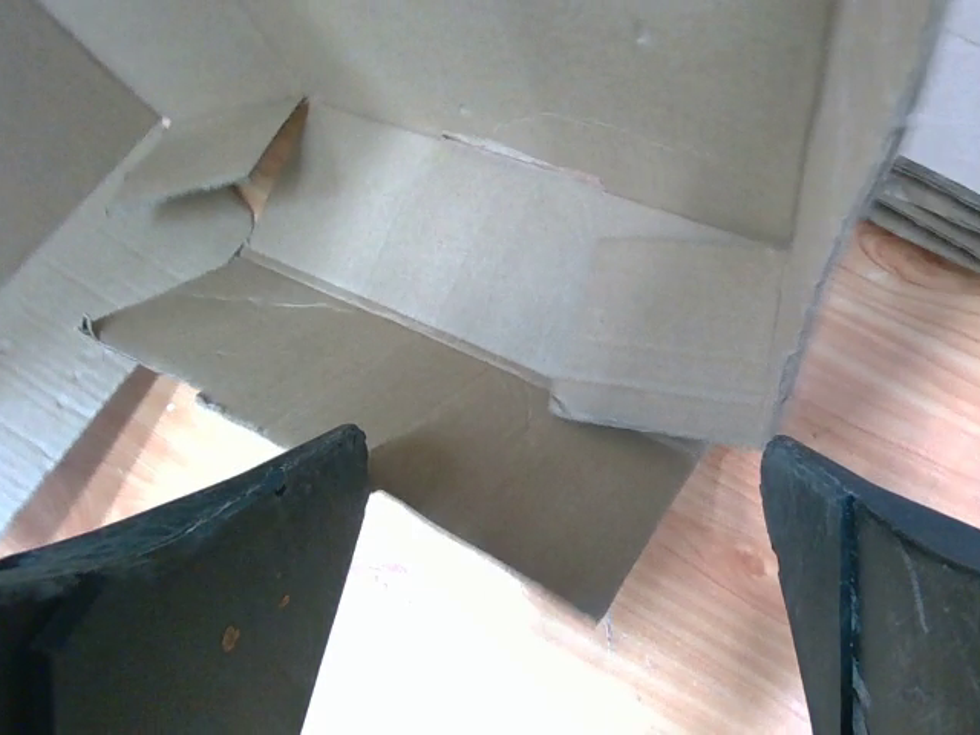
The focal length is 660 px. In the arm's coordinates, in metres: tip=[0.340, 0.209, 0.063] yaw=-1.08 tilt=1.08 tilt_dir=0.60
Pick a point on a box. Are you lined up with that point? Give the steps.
Box: pixel (516, 282)
Going straight down, the gripper lands at: (584, 448)
Error right in the image ≈ -0.025 m
Error up in the image ≈ 0.052 m
Image right, in the arm's axes = (cos(yaw), sin(yaw)) = (cos(-1.08), sin(-1.08)) = (0.471, -0.882)
Image up, in the arm's axes = (-sin(yaw), cos(yaw)) = (0.882, 0.471)
Move = error right × image right + error up × image up = -0.025 × (0.471, -0.882) + 0.052 × (0.882, 0.471) = (0.034, 0.047) m
New position = tip + move = (0.340, 0.209) + (0.034, 0.047) = (0.374, 0.256) m
Length of the move = √(0.034² + 0.047²) = 0.058 m
Lined up (within 0.02 m)? 0.058 ≥ 0.02, so no
